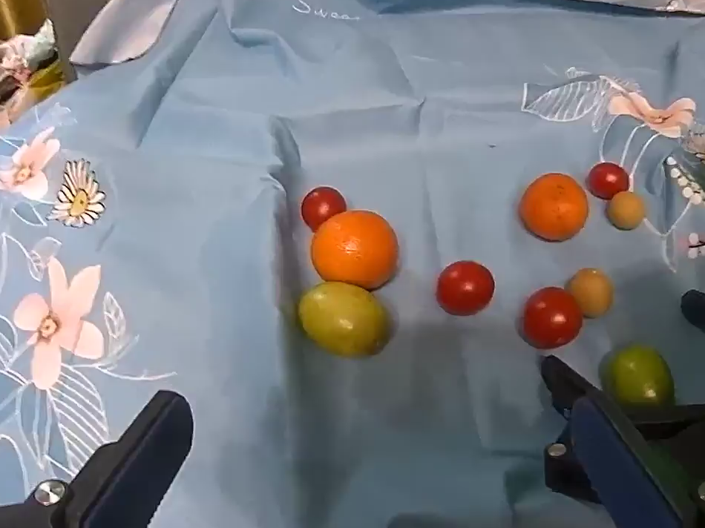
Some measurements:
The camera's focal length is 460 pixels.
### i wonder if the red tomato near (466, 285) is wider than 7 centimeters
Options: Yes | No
No

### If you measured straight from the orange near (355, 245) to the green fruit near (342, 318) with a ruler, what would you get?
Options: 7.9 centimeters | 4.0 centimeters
4.0 centimeters

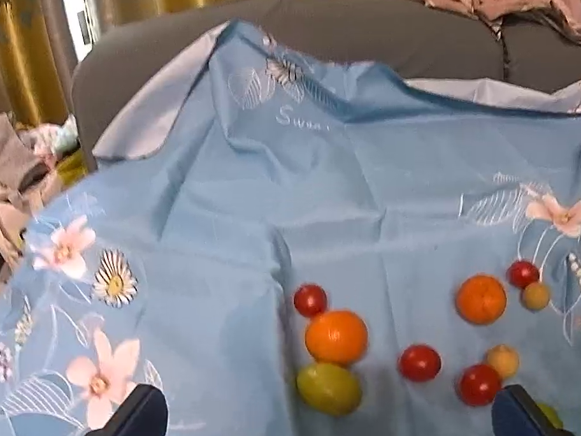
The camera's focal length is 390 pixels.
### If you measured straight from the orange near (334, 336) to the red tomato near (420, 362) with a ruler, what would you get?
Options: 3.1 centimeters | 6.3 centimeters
6.3 centimeters

